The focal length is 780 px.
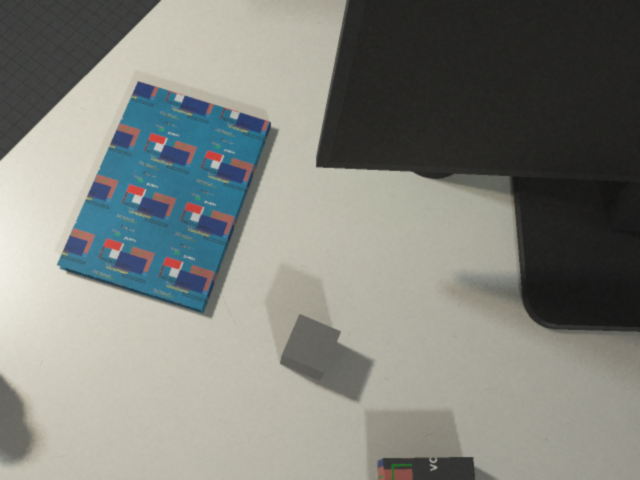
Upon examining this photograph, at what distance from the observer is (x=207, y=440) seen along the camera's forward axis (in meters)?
0.617

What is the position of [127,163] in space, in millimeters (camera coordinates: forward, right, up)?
(680, -167, 66)

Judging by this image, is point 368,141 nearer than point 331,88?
No

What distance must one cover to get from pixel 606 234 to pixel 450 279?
148mm

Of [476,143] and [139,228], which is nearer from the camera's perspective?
[476,143]

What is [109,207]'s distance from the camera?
2.181 feet

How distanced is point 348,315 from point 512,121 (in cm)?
23.8

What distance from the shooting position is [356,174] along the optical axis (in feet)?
2.325

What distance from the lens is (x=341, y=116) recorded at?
19.32 inches

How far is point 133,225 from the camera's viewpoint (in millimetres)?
661

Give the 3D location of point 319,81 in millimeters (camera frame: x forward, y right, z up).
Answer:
(738, 0, 149)

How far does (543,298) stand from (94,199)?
0.393 m

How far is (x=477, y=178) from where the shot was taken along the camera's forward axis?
718 millimetres

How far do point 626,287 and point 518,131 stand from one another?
0.250 meters

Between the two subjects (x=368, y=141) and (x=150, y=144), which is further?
(x=150, y=144)

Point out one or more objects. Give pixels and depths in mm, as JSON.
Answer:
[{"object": "block", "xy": [310, 347], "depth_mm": 614}]

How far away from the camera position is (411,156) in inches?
21.38

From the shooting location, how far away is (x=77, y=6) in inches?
60.19
